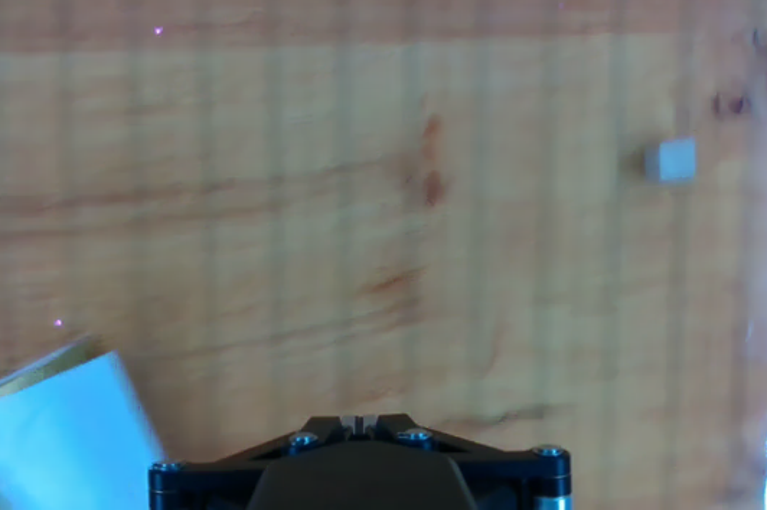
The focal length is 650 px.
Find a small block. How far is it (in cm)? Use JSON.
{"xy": [671, 156], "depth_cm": 36.8}
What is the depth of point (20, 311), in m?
0.390
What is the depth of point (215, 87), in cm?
38.0
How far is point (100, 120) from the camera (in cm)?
38.1
